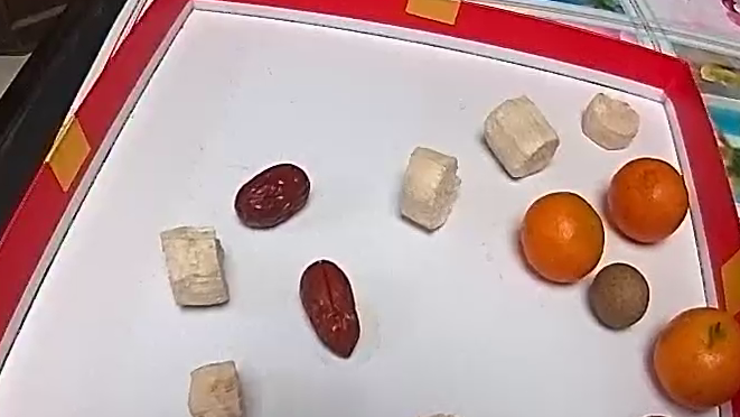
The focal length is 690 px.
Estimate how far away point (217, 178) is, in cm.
26.9
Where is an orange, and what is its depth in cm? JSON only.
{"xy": [559, 233], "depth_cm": 22.5}
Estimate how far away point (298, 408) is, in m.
0.211
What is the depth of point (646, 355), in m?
0.221
